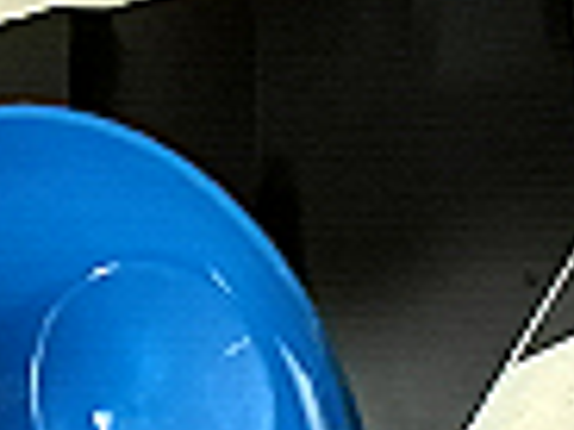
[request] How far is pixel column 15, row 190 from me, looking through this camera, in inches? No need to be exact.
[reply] 6 in.
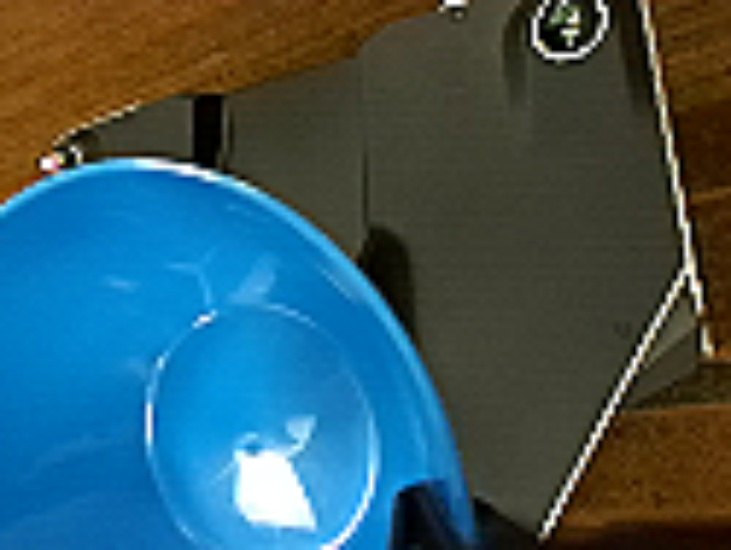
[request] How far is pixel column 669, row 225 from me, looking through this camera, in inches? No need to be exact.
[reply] 14 in.
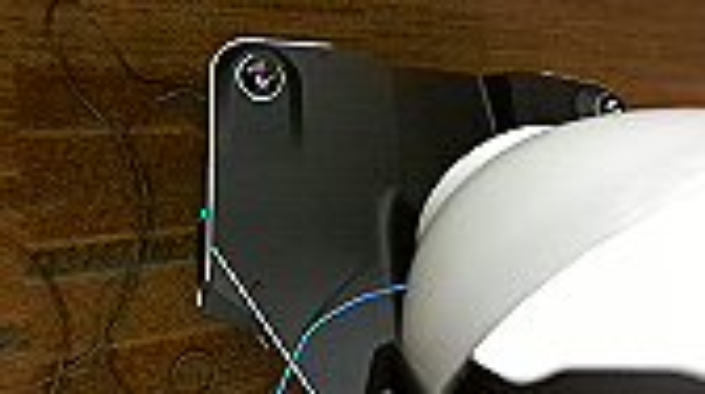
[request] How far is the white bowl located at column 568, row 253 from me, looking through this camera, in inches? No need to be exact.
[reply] 5 in.
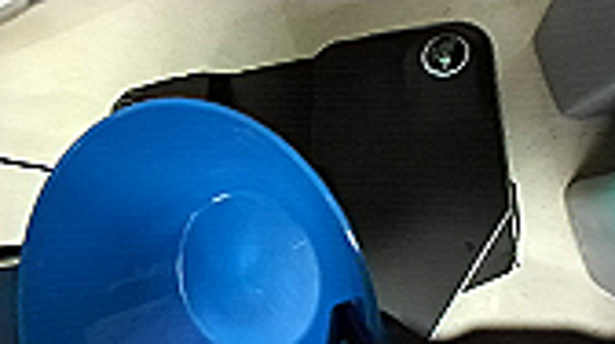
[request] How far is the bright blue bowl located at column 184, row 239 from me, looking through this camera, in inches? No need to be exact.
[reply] 8 in.
